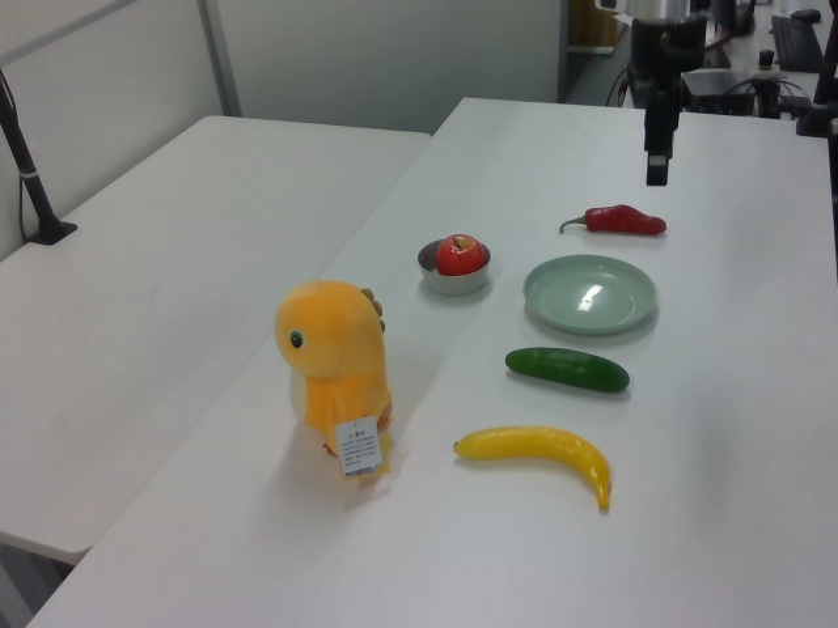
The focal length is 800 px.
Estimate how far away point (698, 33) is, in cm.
80.4
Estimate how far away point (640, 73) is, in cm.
83.2
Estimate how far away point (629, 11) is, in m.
0.814
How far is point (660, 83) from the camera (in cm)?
82.3
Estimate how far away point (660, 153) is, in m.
0.825
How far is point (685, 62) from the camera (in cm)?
81.2
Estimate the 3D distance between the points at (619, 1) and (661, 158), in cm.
16.8
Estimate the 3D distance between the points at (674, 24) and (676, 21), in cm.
0.3
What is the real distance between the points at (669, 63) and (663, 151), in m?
0.088
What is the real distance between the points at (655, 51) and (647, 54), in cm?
0.9
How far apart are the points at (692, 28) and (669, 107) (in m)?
0.085
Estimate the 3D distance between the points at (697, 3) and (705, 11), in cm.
1.6
